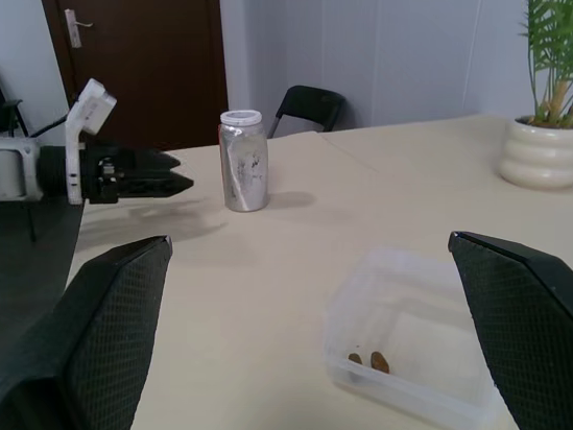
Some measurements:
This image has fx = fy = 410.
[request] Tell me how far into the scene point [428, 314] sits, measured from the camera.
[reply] 32.1 cm from the camera.
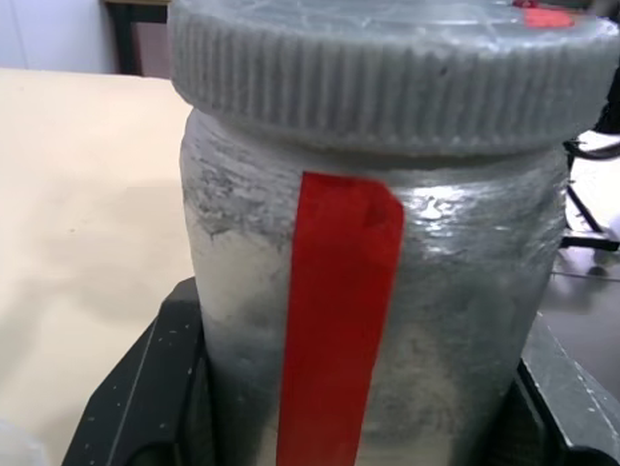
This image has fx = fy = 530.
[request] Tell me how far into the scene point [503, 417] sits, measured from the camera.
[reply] 6.7 cm from the camera.
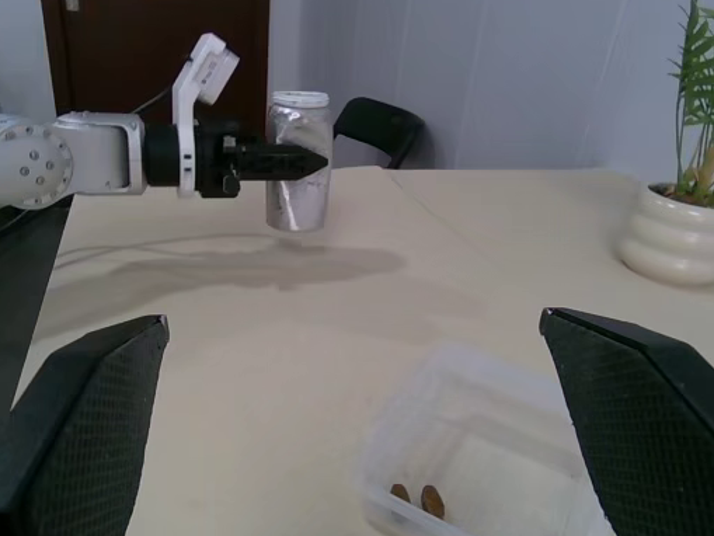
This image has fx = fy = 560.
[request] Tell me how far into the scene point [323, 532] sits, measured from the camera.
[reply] 26.0 cm from the camera.
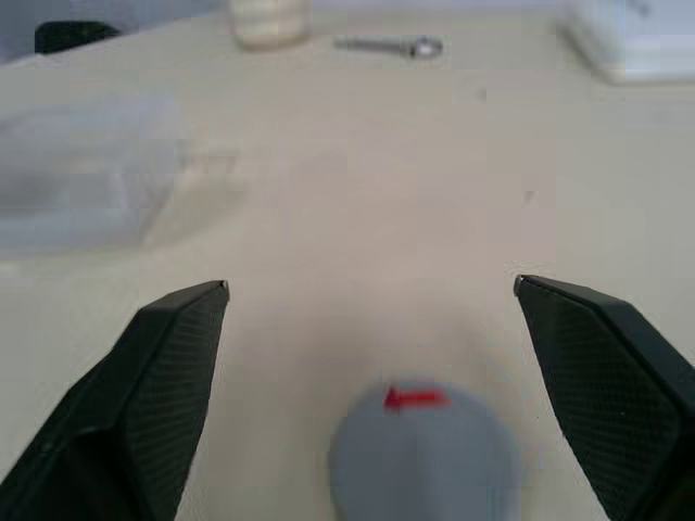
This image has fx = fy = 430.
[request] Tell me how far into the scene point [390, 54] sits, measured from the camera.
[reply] 46.7 cm from the camera.
